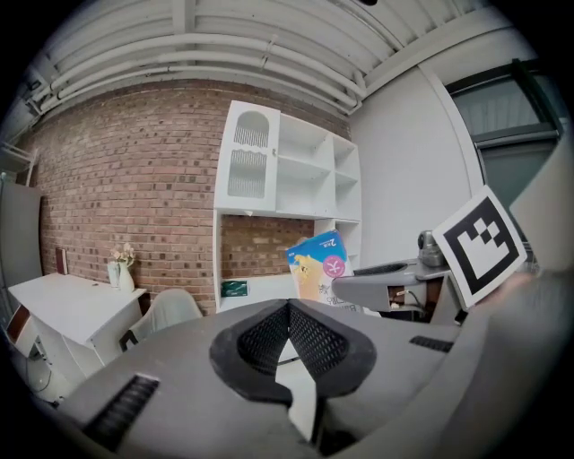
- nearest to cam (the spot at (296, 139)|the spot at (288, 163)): The spot at (288, 163).
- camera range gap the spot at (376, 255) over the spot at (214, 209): 56.4 cm.
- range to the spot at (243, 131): 63.4 cm.
